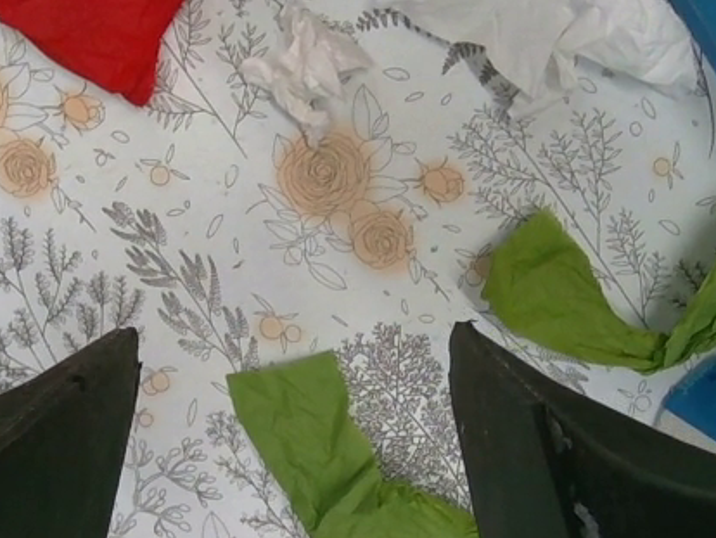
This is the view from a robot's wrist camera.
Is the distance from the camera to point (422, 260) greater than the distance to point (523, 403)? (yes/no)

Yes

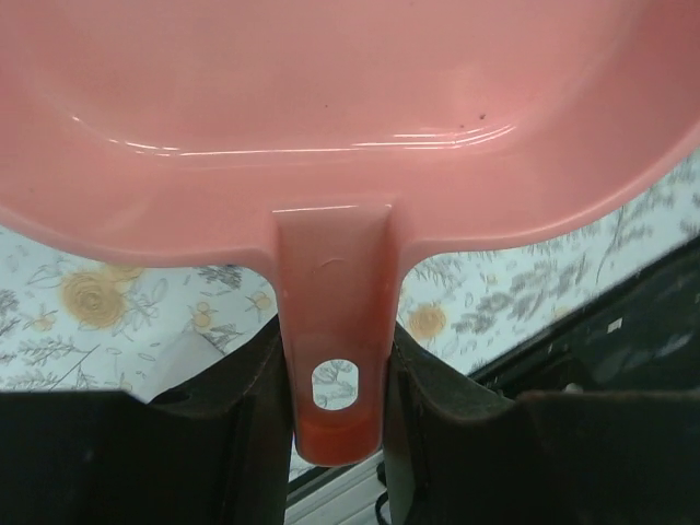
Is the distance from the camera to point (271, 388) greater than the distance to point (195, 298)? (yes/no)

No

